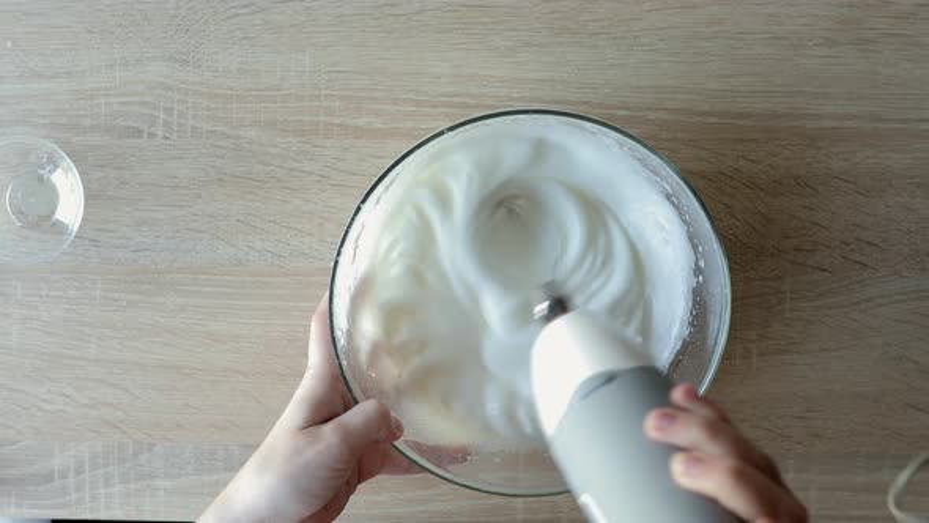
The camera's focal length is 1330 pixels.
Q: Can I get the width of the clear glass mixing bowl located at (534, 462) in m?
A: 0.245
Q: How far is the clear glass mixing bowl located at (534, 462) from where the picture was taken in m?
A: 0.835
